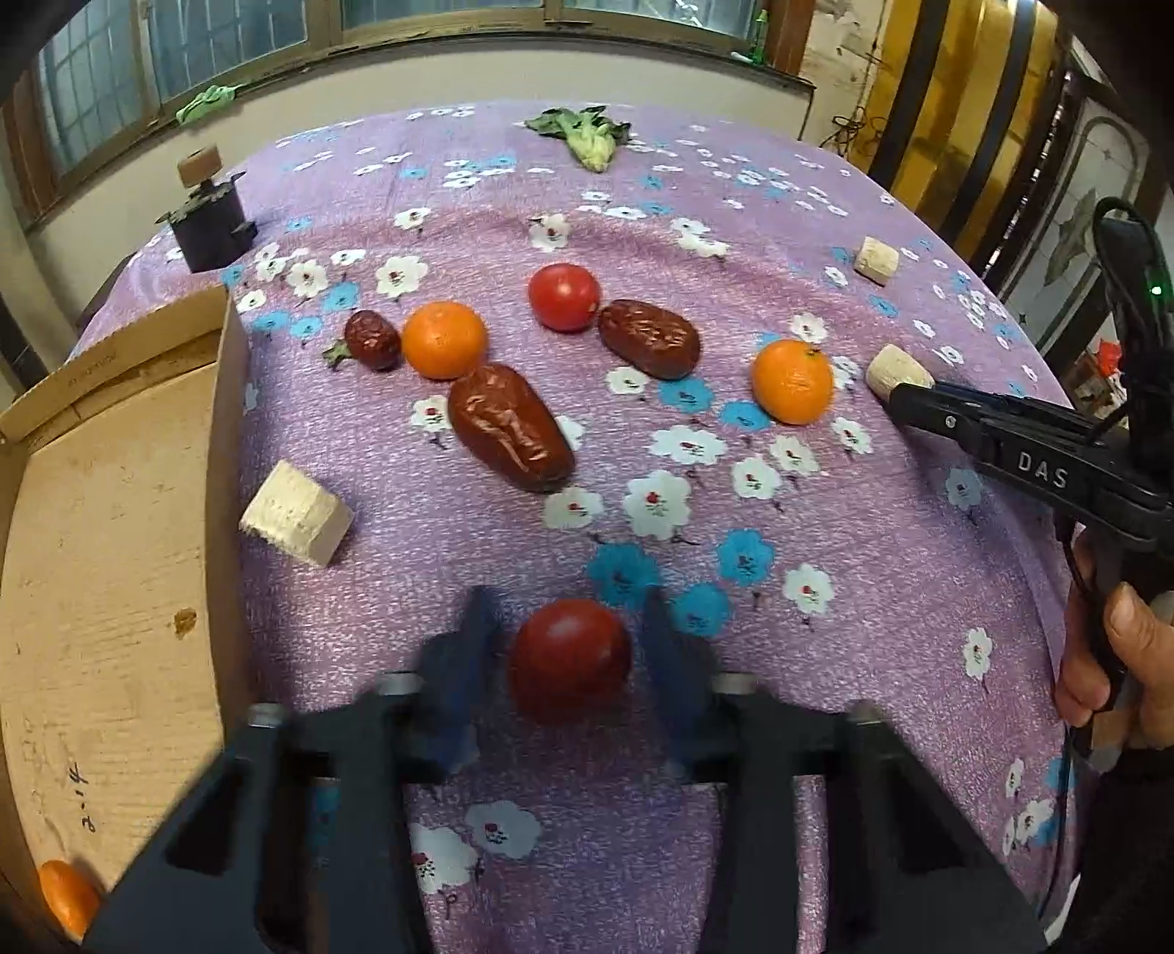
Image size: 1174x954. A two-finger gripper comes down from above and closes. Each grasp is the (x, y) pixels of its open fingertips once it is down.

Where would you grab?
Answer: [[569, 374], [635, 297]]

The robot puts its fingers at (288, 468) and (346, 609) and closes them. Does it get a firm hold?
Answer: Yes

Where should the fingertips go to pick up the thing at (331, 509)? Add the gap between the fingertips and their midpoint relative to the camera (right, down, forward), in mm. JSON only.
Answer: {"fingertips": [[299, 465], [336, 611]], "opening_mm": 57, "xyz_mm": [-79, 16, 127]}

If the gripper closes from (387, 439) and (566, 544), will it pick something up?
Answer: No

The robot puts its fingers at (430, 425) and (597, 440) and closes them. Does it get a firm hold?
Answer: Yes

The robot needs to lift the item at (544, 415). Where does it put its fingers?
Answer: [[460, 487], [558, 403]]

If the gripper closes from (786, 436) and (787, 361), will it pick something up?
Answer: Yes

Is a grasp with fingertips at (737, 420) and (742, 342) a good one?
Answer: No

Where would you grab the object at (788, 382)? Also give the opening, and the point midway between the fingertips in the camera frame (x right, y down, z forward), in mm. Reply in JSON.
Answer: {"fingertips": [[747, 332], [826, 469]], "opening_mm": 76, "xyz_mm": [92, -37, 171]}

